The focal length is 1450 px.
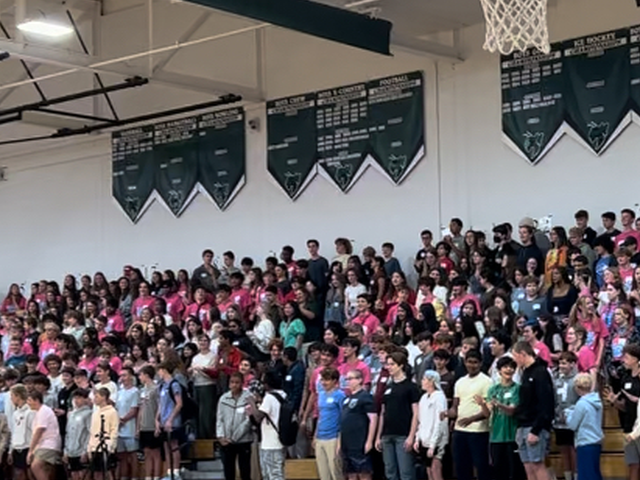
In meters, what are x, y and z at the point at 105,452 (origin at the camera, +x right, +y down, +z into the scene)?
(-2.48, 2.48, 17.37)

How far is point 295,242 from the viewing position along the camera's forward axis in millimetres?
23315

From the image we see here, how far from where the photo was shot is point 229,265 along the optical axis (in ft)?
72.5

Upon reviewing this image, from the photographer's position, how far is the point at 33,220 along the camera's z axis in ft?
91.3

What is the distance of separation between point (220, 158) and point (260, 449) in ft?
31.0

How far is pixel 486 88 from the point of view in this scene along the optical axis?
20964 mm

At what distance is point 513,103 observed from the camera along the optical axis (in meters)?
20.5

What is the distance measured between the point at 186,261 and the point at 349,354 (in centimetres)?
898

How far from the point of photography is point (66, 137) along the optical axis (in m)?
27.2

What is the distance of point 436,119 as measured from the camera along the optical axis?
21539 mm

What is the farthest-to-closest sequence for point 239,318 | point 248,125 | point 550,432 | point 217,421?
1. point 248,125
2. point 239,318
3. point 217,421
4. point 550,432

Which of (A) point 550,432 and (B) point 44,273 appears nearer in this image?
(A) point 550,432

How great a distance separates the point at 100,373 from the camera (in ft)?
60.9

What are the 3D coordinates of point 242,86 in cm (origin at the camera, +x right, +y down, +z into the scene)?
(-122, -245, 2356)

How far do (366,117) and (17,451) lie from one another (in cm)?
735

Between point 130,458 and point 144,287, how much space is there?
5343 mm

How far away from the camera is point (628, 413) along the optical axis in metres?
13.0

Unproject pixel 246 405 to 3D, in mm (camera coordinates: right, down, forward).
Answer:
(-774, 1790, 15843)

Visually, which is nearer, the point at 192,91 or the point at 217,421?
the point at 217,421

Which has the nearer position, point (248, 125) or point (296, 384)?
point (296, 384)

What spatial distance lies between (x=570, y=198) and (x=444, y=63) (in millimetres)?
3134

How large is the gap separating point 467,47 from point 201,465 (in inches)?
284

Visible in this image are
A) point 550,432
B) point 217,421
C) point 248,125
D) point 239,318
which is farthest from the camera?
point 248,125
